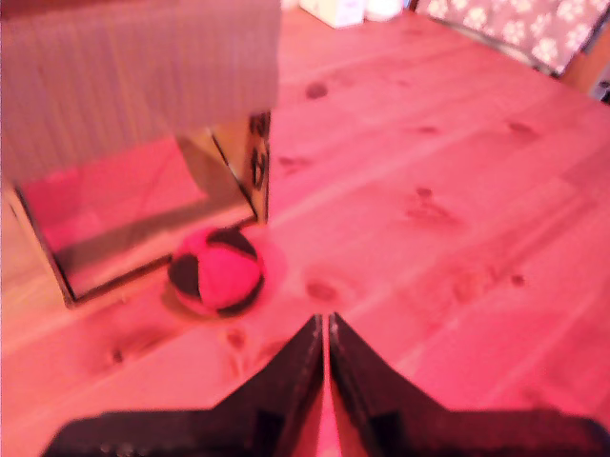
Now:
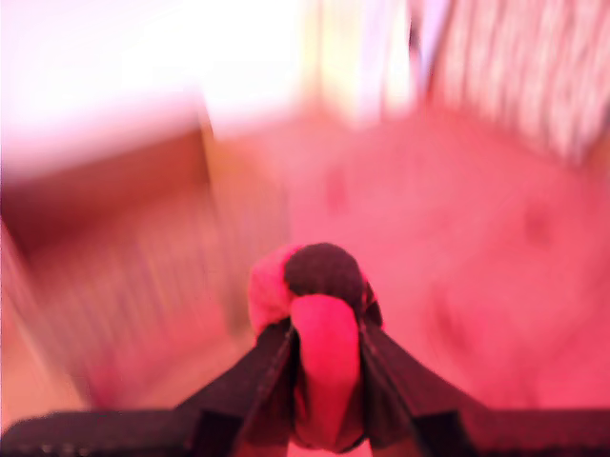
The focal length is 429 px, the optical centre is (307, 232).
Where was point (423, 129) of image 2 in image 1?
[407, 29]
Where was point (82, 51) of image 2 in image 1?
out of view
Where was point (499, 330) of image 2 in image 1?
[481, 207]
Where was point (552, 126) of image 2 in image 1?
[537, 34]
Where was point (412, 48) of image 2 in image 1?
out of view
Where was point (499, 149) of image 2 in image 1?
[484, 52]
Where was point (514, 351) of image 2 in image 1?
[495, 226]
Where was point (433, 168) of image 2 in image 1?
[417, 65]
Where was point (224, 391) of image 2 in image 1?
on the gripper
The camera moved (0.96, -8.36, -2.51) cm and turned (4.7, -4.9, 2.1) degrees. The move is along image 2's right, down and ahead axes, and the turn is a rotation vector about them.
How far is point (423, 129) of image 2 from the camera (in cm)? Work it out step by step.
Same point in image 1: (407, 29)
Lens distortion: small
Without the rotation = (407, 29) rotated by (-4.7, 4.9, -2.1) degrees = (435, 62)
Parallax in y = 62 - 129 = -67 px
Pixels from centre = 62 - 232 = -170 px
Depth = (focal length * move down - pixels from centre * move ahead) / parallax = (429 * (-8.36) - (-170) * (-2.51)) / (-67) = (-3586.44 - 426.7) / (-67) = -4013.14 / (-67) = 59.9 cm
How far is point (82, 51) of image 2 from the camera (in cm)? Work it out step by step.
Same point in image 1: out of view, so can't triangulate
Depth ≈ 44.4 cm
